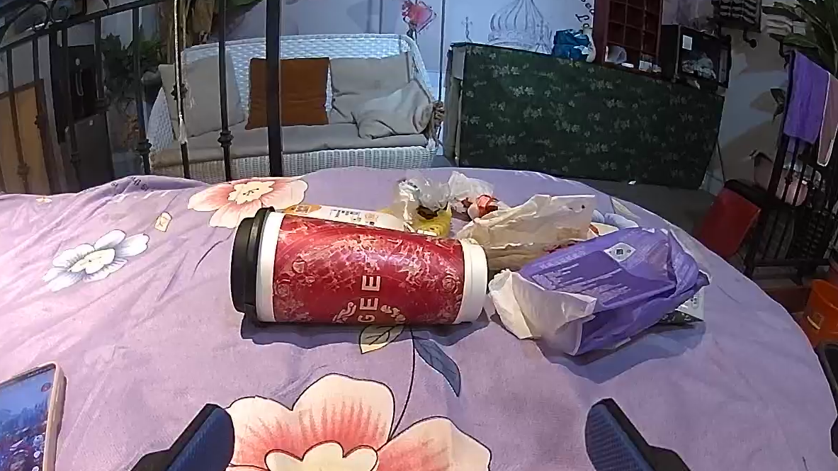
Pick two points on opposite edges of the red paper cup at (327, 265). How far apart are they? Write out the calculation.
Physical size ≈ 18.6 cm
Edge pixels: (231, 263), (487, 269)
Size in the image = √((487 − 231)² + (269 − 263)²) = 256 px
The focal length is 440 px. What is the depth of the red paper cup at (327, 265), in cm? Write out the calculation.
Depth = focal length × physical size / size in the image = 440 × 18.6 / 256 = 32.0 cm
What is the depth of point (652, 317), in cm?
28.4
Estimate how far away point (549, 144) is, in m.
2.336
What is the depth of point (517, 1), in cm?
228.3
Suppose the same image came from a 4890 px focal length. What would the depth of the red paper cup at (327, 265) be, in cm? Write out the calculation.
Depth = focal length × physical size / size in the image = 4890 × 18.6 / 256 = 355.3 cm
